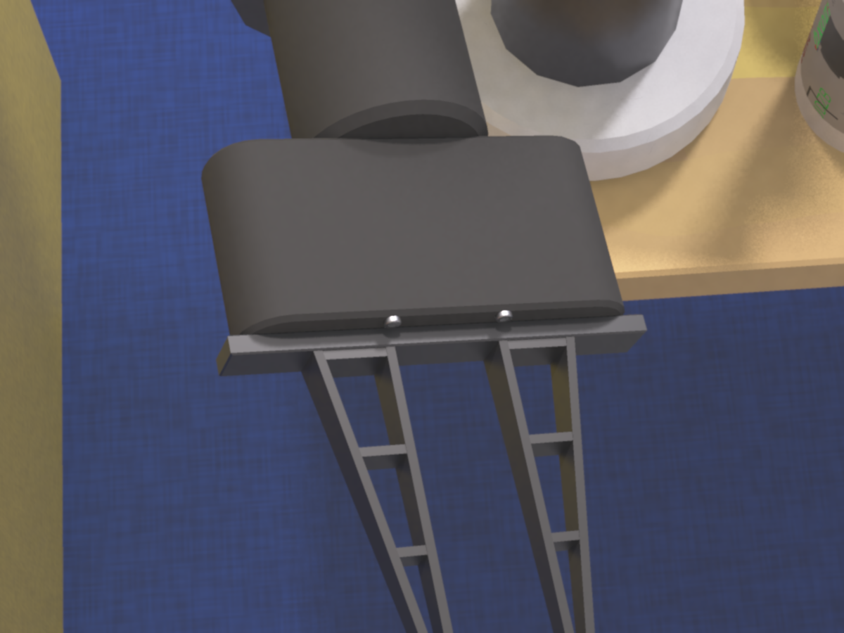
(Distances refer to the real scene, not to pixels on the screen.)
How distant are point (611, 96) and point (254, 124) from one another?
0.943 metres

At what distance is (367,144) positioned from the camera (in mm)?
559

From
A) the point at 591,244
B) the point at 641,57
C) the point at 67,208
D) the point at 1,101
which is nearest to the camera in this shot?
the point at 591,244

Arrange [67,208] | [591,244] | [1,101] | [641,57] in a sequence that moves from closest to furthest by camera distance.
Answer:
[591,244]
[641,57]
[1,101]
[67,208]

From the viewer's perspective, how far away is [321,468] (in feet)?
5.208

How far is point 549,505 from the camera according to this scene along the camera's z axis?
1.576 metres

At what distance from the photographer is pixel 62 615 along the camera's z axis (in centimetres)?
154.1

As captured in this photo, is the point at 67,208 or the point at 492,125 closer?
the point at 492,125

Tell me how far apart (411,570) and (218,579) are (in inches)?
6.10

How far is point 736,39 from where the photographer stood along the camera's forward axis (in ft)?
2.620

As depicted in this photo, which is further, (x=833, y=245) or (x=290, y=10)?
(x=833, y=245)

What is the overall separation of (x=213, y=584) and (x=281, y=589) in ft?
0.180

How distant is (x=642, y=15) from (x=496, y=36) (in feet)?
0.249

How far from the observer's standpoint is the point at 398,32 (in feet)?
1.849

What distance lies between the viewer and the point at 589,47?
759 millimetres

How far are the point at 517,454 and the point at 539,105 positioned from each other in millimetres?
272

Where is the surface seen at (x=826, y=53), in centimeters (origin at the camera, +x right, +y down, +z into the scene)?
(16.2, -10.5, 77.2)

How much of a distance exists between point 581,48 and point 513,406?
0.253m

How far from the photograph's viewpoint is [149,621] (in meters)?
1.543

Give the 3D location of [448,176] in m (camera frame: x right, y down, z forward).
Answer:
(0.008, -0.041, 0.563)

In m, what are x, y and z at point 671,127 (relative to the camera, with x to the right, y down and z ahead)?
(0.101, -0.077, 0.785)

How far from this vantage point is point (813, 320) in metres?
1.632

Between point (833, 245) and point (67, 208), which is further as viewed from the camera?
point (67, 208)
